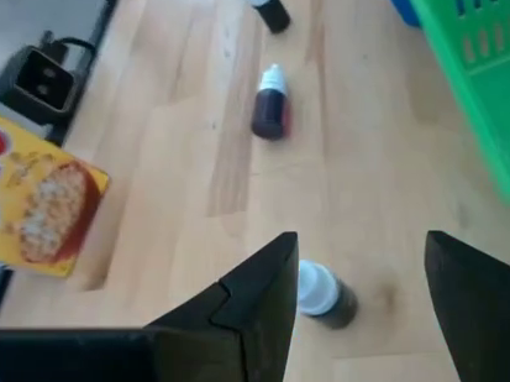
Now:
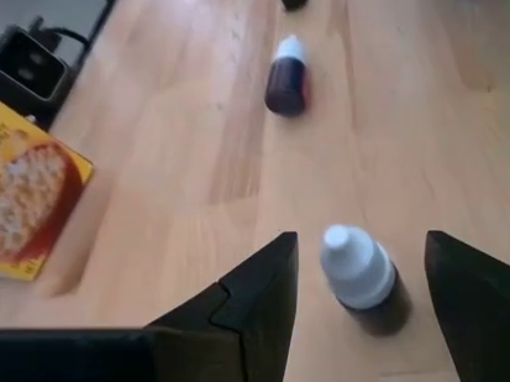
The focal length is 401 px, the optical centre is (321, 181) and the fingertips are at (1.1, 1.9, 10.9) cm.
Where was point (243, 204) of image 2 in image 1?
[235, 218]
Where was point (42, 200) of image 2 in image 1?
[69, 211]
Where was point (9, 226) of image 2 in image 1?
[45, 235]
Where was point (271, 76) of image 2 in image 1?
[255, 105]
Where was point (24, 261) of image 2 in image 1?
[58, 262]
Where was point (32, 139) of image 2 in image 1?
[57, 160]
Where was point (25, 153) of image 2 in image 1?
[52, 173]
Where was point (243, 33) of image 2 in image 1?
[234, 52]
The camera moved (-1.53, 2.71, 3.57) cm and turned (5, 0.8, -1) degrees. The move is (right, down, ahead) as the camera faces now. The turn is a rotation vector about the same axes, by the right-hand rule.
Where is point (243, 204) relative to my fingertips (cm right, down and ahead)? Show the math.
Same point in image 1: (235, 218)
Lens distortion: small
Corrected for the turn = (235, 218) rotated by (-5, -0.8, 1) degrees = (227, 252)
Parallax in y = 252 - 204 = 48 px
Pixels from centre = 252 - 181 = 71 px
Depth = (focal length · move down - pixels from centre · move ahead) / parallax = (401 · 2.71 - 71 · 3.57) / 48 = (1086.71 - 253.47) / 48 = 833.24 / 48 = 17.4 cm
Right of the camera = (x - centre x) · depth / focal length = (243 - 321) · 17.4 / 401 = -3.4 cm
Down from the camera = (y - centre y) · depth / focal length = (204 - 181) · 17.4 / 401 = 1.0 cm
Offset = (right, down, depth) - fingertips = (-3.4, 1.0, 17.4) - (1.1, 1.9, 10.9) = (-4.5, -0.9, 6.5) cm
Between the fingers? no
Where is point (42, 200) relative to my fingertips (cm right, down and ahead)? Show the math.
Same point in image 1: (69, 211)
Lens distortion: small
Corrected for the turn = (69, 211) rotated by (-5, -0.8, 1) degrees = (58, 242)
Parallax in y = 242 - 200 = 42 px
Pixels from centre = 242 - 181 = 61 px
Depth = (focal length · move down - pixels from centre · move ahead) / parallax = (401 · 2.71 - 61 · 3.57) / 42 = (1086.71 - 217.77) / 42 = 868.94 / 42 = 20.7 cm
Right of the camera ≈ -14.6 cm
Down from the camera ≈ 1.0 cm
Offset = (right, down, depth) - fingertips = (-14.6, 1.0, 20.7) - (1.1, 1.9, 10.9) = (-15.7, -0.9, 9.8) cm
Between the fingers? no
